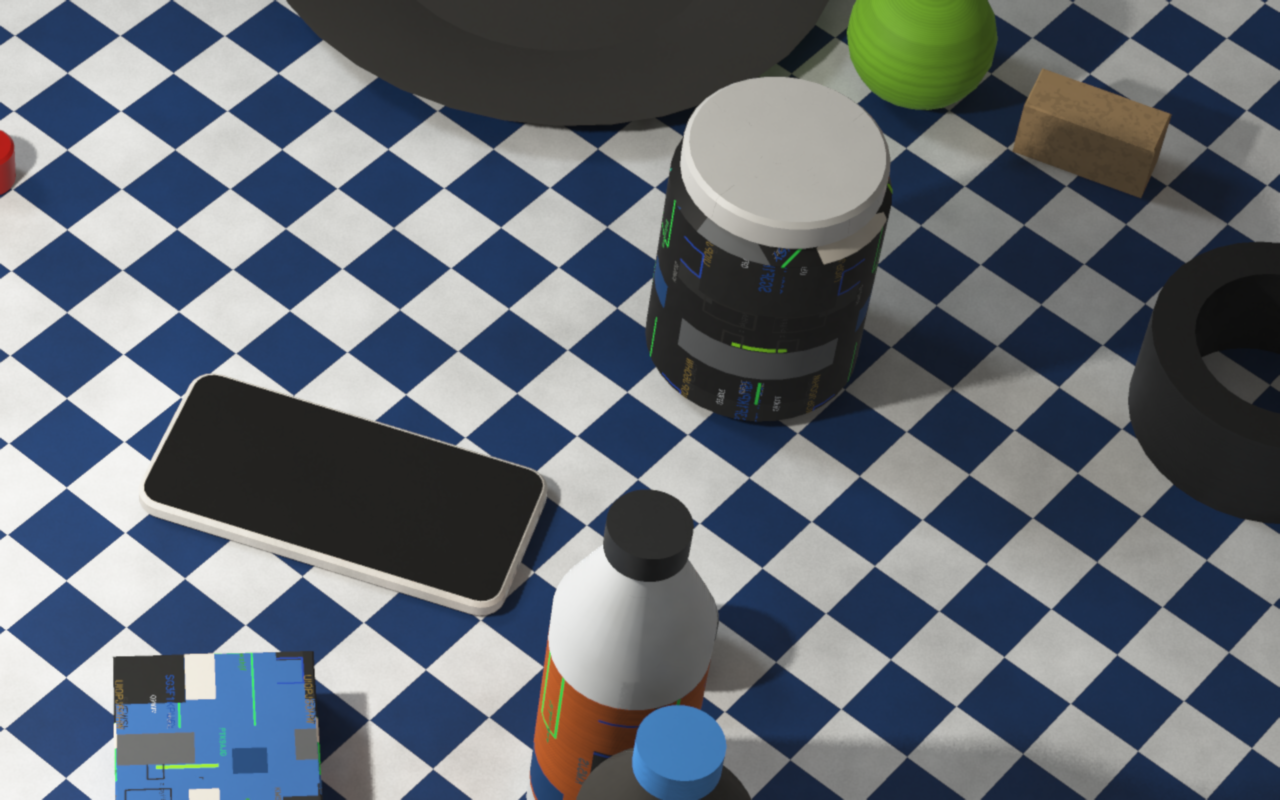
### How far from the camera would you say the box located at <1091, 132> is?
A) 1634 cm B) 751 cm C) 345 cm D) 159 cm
D

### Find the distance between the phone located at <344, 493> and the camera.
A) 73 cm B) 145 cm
B

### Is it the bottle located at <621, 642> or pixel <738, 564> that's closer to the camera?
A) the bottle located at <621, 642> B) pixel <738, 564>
A

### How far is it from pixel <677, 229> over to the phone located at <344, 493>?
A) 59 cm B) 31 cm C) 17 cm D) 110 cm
C

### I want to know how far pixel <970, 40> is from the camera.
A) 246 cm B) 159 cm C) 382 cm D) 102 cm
B

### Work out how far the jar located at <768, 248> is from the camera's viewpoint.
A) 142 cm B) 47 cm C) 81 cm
A

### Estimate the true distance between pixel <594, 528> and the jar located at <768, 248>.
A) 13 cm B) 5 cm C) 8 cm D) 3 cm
A

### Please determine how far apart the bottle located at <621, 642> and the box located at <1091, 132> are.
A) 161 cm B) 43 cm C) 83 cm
B

